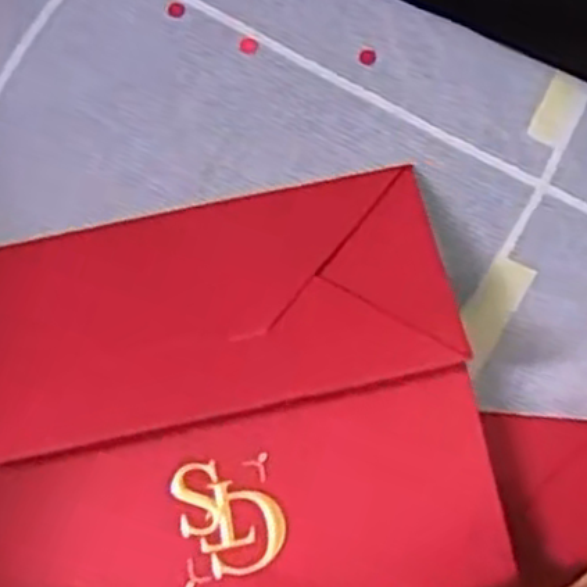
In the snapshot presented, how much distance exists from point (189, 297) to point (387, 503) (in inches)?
3.03

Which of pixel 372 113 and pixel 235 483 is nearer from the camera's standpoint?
pixel 235 483

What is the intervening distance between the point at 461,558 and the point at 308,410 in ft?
0.178

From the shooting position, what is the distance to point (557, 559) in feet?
0.838

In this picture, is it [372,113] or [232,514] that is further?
[372,113]

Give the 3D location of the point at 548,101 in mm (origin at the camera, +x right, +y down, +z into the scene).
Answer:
(77, -58, 288)

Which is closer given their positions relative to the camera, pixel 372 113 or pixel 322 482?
pixel 322 482

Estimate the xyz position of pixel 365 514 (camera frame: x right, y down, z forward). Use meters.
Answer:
(0.019, 0.057, 0.257)

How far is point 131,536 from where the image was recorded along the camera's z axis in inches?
10.27

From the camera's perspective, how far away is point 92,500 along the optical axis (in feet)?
0.859

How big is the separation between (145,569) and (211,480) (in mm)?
27

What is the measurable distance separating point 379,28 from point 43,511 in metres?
0.167

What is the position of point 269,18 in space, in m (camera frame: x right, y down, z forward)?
(-0.007, -0.084, 0.295)

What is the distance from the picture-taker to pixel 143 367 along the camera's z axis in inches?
10.54

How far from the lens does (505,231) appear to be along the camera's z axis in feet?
0.932

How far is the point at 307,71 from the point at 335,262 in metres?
0.064

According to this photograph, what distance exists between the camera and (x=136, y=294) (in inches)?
10.89

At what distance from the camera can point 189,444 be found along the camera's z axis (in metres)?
0.265

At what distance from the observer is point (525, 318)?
0.917 feet

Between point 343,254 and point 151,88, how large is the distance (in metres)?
0.080

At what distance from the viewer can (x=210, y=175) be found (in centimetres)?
29.0
